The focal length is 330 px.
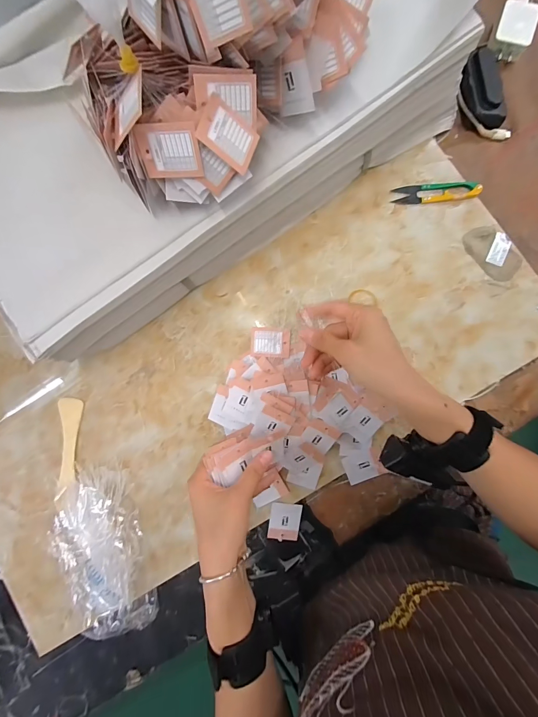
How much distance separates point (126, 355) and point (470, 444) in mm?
411

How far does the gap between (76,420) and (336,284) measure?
0.40m

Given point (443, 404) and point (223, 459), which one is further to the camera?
point (223, 459)

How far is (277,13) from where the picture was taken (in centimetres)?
22.4

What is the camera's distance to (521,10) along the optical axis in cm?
41.8

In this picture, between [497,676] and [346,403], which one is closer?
[497,676]

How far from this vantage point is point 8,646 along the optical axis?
0.46 meters

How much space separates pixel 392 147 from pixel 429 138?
0.198ft

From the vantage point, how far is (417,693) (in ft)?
0.64

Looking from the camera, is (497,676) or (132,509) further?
(132,509)

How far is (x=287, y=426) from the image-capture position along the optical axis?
380 mm

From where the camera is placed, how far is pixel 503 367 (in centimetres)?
39.8

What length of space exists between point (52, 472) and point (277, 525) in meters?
0.32

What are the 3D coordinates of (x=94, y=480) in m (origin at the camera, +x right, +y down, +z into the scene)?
(-0.234, 0.163, 0.439)

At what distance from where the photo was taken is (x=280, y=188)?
0.34 m

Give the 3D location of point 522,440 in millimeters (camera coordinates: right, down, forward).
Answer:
(772, 251, 999)

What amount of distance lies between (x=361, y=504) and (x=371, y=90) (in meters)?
0.46

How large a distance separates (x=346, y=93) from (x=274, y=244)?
0.550 feet

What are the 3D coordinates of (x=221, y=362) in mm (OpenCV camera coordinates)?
(-63, 6, 434)

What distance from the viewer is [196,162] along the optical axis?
0.28m

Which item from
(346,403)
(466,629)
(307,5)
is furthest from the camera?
(346,403)

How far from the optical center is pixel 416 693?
0.19 metres

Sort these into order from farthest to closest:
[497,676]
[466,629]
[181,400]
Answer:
[181,400]
[466,629]
[497,676]
